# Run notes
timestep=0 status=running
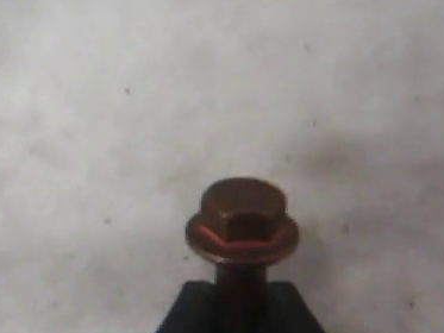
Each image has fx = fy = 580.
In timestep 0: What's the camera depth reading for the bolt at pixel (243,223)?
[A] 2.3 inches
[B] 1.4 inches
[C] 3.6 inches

C

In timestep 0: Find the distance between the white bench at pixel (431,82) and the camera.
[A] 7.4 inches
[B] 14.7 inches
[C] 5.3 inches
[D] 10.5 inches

C

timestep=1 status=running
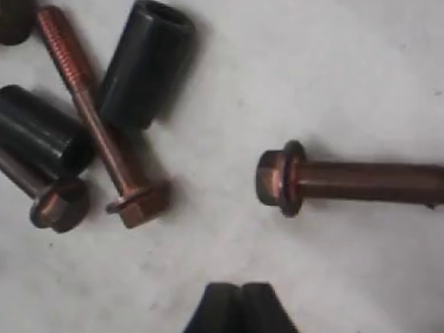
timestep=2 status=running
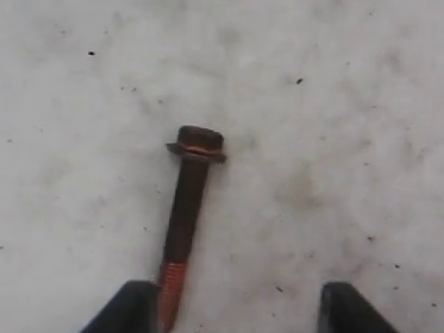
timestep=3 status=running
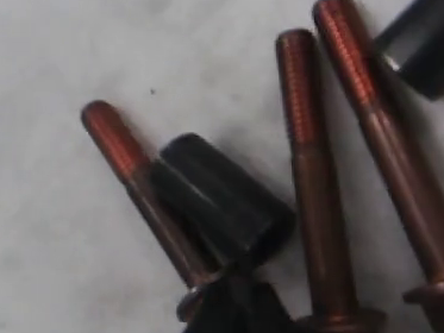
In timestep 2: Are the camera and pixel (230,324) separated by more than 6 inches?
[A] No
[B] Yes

B

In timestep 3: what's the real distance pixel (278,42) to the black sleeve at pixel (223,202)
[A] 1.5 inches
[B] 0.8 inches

A

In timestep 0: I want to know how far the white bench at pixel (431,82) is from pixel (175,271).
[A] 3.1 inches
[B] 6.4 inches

A

